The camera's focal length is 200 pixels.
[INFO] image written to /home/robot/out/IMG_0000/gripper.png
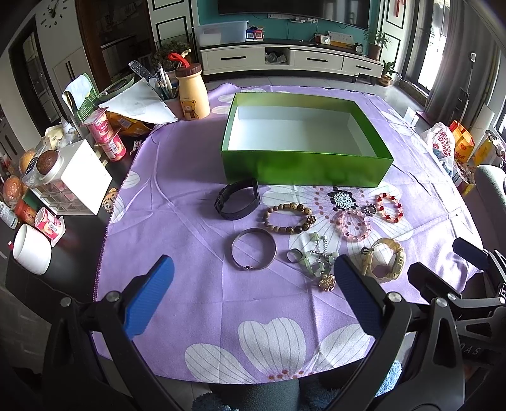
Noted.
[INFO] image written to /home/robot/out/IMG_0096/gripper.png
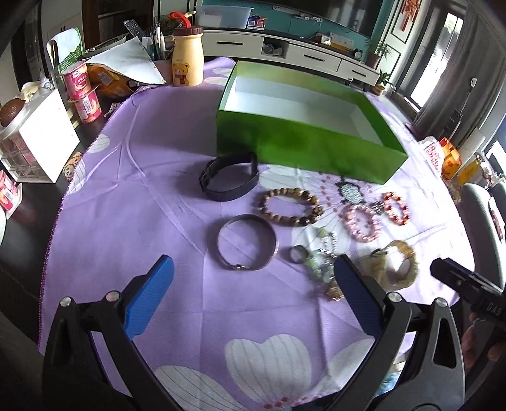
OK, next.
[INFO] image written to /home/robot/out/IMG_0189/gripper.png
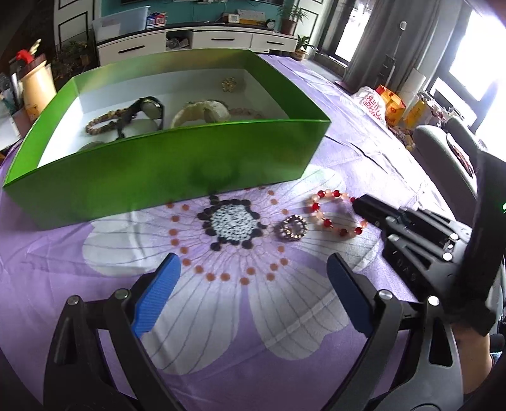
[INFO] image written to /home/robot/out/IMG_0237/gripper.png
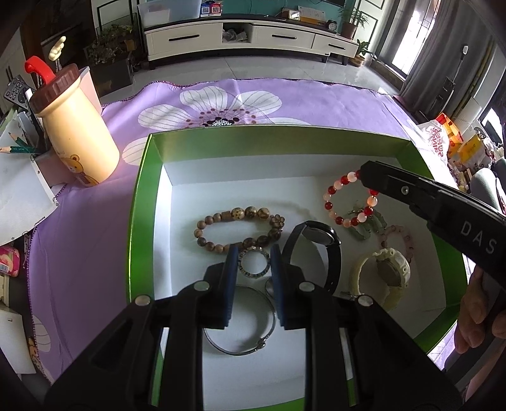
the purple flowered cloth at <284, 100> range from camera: 287 millimeters.
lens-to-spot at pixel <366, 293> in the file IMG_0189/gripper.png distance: 69 millimeters.
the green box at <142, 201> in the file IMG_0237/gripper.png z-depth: 109 millimeters.
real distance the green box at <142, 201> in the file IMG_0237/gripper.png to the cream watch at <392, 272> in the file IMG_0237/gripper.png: 209 millimeters.
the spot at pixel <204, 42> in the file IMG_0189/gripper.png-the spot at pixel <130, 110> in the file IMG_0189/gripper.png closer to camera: The spot at pixel <130, 110> in the file IMG_0189/gripper.png.
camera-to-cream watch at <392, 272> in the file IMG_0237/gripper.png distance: 135 millimeters.
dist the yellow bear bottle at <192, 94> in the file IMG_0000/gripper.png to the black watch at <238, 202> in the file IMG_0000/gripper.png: 293 millimeters.
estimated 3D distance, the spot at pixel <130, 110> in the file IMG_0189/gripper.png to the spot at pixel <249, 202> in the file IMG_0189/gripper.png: 175 millimeters.
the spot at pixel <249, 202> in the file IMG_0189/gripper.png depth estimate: 167 millimeters.
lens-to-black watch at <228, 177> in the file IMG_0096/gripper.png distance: 233 millimeters.
